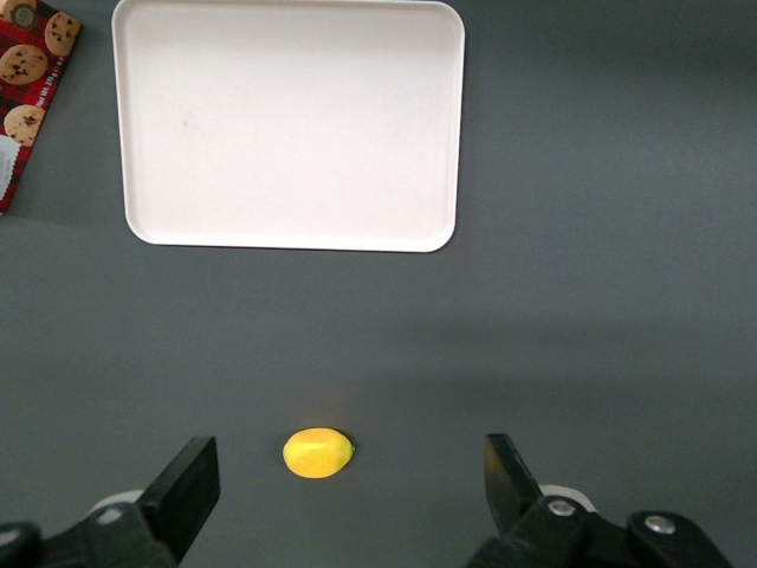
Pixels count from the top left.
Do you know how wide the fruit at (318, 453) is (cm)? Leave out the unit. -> 5.7
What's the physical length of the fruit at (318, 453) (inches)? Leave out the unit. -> 3.3
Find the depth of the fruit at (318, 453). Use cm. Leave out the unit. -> 54.1
